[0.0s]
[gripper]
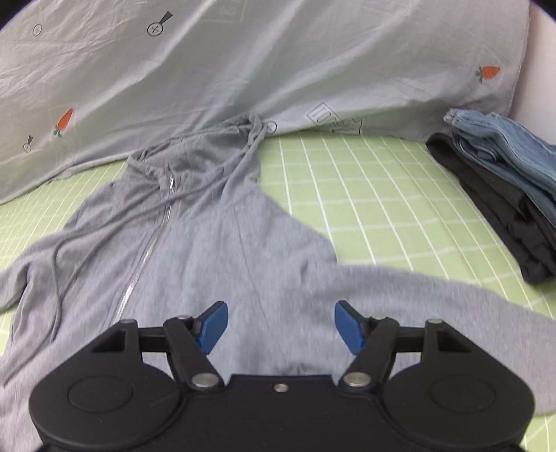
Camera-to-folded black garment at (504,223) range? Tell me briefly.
Approximately 24.7 cm.
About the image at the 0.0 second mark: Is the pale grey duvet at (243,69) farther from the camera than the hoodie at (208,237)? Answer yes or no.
Yes
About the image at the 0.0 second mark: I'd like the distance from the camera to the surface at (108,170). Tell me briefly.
Close to 40.6 cm.
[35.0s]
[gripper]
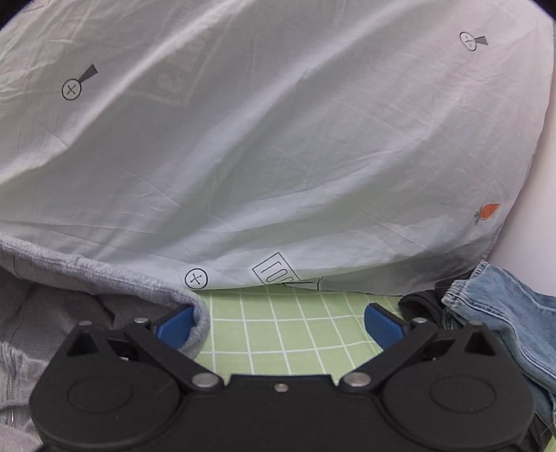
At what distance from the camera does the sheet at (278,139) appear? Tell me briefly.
Depth: 25.0 cm.
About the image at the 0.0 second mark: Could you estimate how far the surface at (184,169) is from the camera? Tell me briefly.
Roughly 35.9 cm from the viewpoint.
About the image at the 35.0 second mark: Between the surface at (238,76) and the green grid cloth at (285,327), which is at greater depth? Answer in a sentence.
The green grid cloth at (285,327) is the more distant one.
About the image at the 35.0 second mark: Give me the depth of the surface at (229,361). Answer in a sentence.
I'd say 23.6 cm.
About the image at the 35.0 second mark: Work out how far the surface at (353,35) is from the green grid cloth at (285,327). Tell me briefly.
approx 33.6 cm
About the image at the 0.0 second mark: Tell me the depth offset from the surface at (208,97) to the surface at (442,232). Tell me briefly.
Something like -12.6 cm.
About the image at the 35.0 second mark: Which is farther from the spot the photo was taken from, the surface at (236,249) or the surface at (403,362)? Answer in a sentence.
It's the surface at (236,249).
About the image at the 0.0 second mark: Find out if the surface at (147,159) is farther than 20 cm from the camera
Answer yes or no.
Yes
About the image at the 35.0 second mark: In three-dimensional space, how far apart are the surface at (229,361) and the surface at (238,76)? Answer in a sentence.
That's roughly 28.2 cm.
